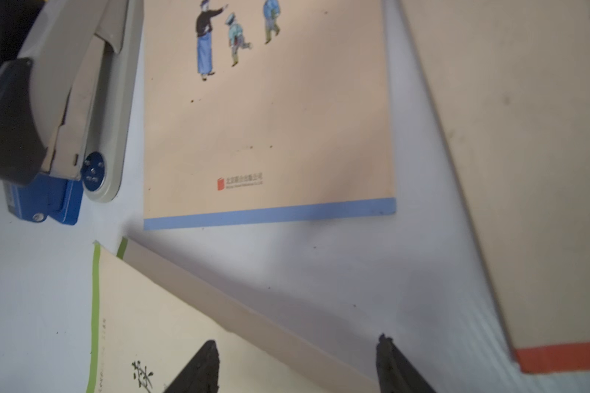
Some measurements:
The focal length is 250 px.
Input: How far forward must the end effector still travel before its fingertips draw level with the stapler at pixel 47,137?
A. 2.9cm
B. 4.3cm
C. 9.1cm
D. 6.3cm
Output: C. 9.1cm
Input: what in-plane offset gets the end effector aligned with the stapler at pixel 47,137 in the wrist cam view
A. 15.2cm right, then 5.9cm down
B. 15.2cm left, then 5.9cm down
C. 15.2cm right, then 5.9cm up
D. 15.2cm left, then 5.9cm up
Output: D. 15.2cm left, then 5.9cm up
